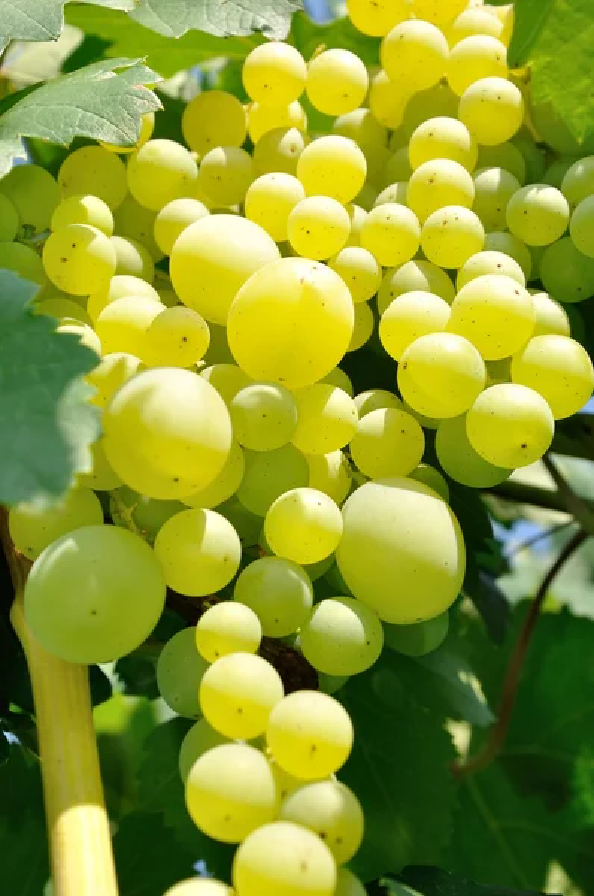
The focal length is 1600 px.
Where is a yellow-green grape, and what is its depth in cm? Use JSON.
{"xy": [97, 595], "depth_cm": 23.5}
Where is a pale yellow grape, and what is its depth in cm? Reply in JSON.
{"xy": [167, 433], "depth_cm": 23.6}
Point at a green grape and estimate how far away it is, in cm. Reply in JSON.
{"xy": [402, 550], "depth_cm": 25.4}
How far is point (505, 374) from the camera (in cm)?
28.8
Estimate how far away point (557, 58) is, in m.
0.319
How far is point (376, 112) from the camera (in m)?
0.334
